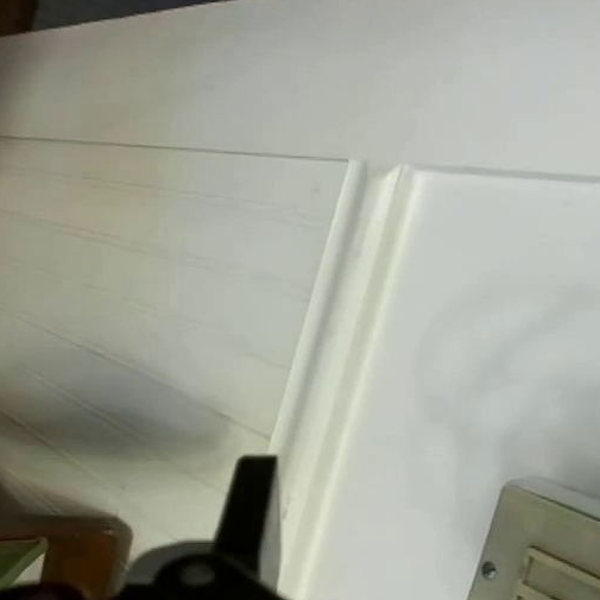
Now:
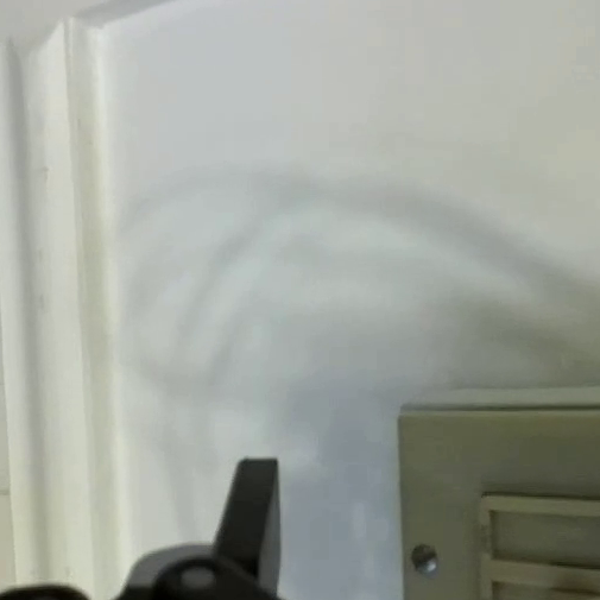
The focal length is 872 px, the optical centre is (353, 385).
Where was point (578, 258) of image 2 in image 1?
out of view
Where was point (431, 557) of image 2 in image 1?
[492, 570]
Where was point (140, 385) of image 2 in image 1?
[368, 403]
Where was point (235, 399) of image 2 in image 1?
[421, 435]
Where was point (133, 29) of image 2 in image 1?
[439, 185]
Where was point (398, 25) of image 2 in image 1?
[593, 251]
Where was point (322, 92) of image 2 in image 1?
[536, 271]
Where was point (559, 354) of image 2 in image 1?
out of view
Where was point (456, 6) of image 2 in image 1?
out of view
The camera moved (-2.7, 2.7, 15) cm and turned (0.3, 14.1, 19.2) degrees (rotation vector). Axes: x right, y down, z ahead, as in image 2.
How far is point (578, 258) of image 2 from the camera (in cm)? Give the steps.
Same point in image 1: out of view, so can't triangulate
Depth by eye ≈ 21.7 cm
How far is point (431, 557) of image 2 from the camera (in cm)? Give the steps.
Same point in image 1: (492, 570)
Lens distortion: small
Corrected for the turn = (492, 570) rotated by (-0.3, -14.1, -19.2) degrees = (333, 552)
Disparity in x = 333 - 431 = -98 px
Pixels from centre = 333 - 353 = -20 px
Depth = (focal length · move right - pixels from centre · move ahead) / disparity = (872 · (-2.7) - (-20) · 15) / (-98) = (-2354.4 - (-300)) / (-98) = -2054.4 / (-98) = 21.0 cm
